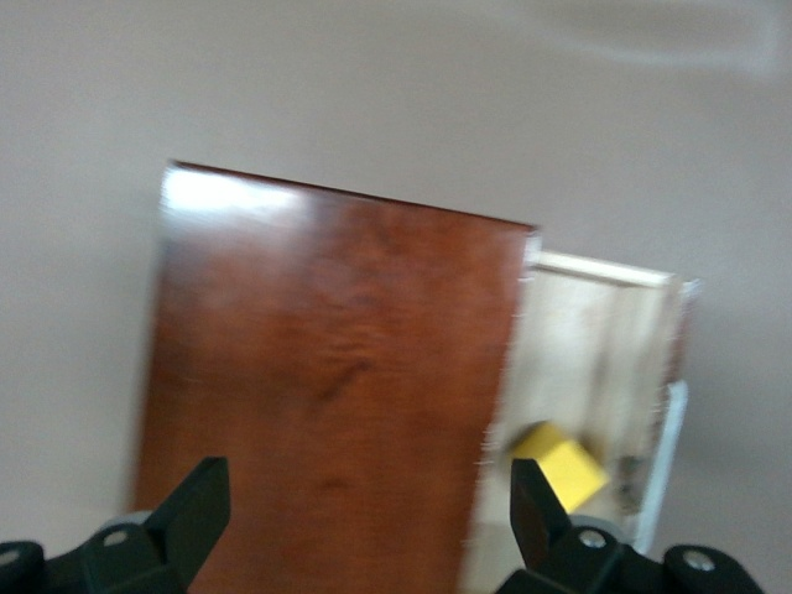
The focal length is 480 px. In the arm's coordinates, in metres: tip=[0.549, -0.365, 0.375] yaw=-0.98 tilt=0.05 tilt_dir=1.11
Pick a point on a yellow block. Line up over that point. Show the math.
Yellow block: pixel (576, 477)
Going straight down, the gripper lands at: (391, 379)
Offset right in the picture ≈ 0.144 m
Offset up in the picture ≈ -0.091 m
Picture right, in the arm's axes = (cos(yaw), sin(yaw)) = (cos(-0.98), sin(-0.98)) = (0.557, -0.830)
Picture up, in the arm's axes = (-sin(yaw), cos(yaw)) = (0.830, 0.557)
Move = offset right · picture right + offset up · picture up = 0.144 · (0.557, -0.830) + (-0.091) · (0.830, 0.557) = (0.005, -0.170) m
Goal = tip + move = (0.549, -0.365) + (0.005, -0.170) = (0.554, -0.535) m
Length of the move = √(0.005² + (-0.170)²) = 0.170 m
Lined up before moving (within 0.02 m)? 0.170 ≥ 0.02, so no
